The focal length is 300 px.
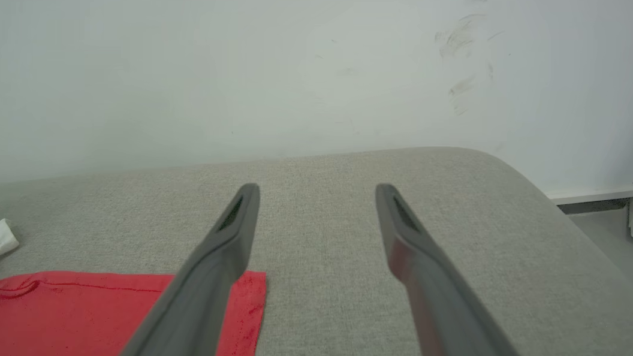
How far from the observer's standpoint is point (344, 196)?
1.080ft

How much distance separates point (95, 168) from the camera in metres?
0.60

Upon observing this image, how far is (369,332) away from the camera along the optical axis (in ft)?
0.68

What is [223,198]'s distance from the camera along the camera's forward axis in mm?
339

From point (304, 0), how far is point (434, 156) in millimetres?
312

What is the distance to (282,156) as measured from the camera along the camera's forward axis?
60.9 centimetres

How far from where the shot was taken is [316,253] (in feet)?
0.86

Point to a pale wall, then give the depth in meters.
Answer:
[291, 58], 0.501 meters

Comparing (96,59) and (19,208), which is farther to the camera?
(96,59)

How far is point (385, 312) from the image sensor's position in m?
0.22

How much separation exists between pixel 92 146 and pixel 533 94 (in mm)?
879

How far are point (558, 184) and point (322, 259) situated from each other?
71.4cm

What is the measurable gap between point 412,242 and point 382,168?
304 millimetres

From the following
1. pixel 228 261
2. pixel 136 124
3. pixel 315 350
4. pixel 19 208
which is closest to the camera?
pixel 228 261

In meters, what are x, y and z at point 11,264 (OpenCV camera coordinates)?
(-0.299, 0.085, 0.270)

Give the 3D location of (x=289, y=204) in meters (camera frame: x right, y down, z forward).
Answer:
(-0.030, 0.028, 0.322)

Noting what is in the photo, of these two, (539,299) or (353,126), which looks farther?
(353,126)

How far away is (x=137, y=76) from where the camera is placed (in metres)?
0.51

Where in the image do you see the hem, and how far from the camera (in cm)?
(242, 323), 21.1 cm
